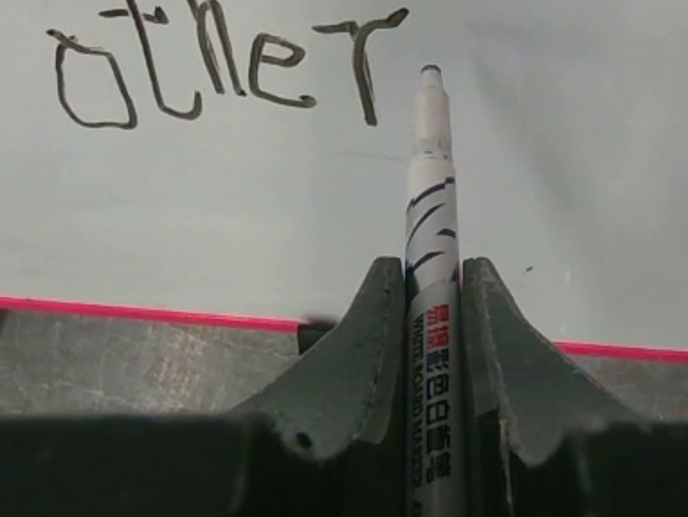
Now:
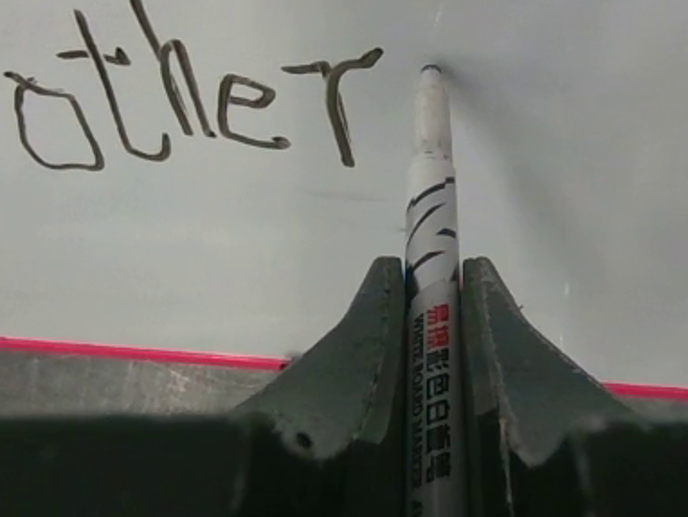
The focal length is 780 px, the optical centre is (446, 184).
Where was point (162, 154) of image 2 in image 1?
[194, 112]
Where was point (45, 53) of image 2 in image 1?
[88, 11]
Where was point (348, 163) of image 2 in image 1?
[371, 121]
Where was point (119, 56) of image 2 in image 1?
[158, 15]
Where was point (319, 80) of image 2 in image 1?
[347, 39]
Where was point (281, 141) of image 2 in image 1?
[308, 100]
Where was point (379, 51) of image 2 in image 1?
[404, 11]
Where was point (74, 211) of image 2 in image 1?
[106, 170]
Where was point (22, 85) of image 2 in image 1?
[63, 43]
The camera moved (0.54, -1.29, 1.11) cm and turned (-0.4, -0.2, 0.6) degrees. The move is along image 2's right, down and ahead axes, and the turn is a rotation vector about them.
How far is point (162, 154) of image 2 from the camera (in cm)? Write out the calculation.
Match in image 1: (194, 112)
Lens distortion: small
Corrected for the turn = (194, 112) rotated by (0.4, 0.2, -0.6) degrees = (196, 109)
Shift in y = 109 − 154 = -45 px
Pixels from centre = 109 − 184 = -75 px
Depth = (focal length × move down − pixels from centre × move ahead) ÷ shift = (780 × (-1.29) − (-75) × 1.11) ÷ (-45) = (-1006.2 − (-83.25)) ÷ (-45) = -922.95 ÷ (-45) = 20.5 cm
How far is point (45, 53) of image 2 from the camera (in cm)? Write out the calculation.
Match in image 1: (88, 11)
Lens distortion: small
Corrected for the turn = (88, 11) rotated by (0.4, 0.2, -0.6) degrees = (89, 9)
Shift in x = 89 − 45 = 44 px
Pixels from centre = 89 − 446 = -357 px
Depth = (focal length × move right − pixels from centre × move ahead) ÷ shift = (780 × 0.54 − (-357) × 1.11) ÷ 44 = (421.2 − (-396.27)) ÷ 44 = 817.47 ÷ 44 = 18.6 cm
